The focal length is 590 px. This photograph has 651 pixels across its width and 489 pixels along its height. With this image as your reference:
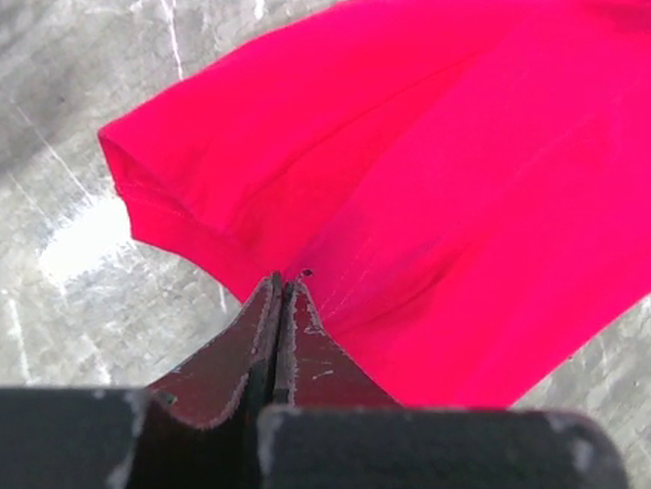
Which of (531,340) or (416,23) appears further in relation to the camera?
(531,340)

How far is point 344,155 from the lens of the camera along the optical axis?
29.2 cm

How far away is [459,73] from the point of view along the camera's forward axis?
0.990 ft

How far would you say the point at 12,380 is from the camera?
27.9 cm

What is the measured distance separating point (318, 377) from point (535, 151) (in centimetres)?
25.4

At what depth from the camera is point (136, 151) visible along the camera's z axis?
0.907ft

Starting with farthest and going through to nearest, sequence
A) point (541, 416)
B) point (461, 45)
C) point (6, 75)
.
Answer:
point (461, 45) → point (6, 75) → point (541, 416)

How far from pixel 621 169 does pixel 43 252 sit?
0.30 m

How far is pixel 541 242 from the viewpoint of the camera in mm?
313

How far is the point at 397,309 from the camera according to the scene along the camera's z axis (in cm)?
30.0

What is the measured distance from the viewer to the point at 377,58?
292 mm

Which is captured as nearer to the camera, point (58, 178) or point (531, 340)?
point (58, 178)

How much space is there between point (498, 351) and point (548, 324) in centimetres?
3.3

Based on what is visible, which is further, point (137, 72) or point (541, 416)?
point (137, 72)

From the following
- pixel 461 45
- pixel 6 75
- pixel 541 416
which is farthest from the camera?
pixel 461 45

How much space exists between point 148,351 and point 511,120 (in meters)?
0.22

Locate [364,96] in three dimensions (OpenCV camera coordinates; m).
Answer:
(0.019, -0.075, 0.293)

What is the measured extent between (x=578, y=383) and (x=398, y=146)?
0.555 feet

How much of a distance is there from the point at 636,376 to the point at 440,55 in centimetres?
21.3

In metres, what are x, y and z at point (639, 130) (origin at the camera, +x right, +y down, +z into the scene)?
(0.171, -0.062, 0.318)

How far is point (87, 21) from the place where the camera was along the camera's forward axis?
0.910 ft

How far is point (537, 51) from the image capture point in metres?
0.30

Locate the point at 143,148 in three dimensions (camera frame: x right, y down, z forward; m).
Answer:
(-0.088, -0.046, 0.277)
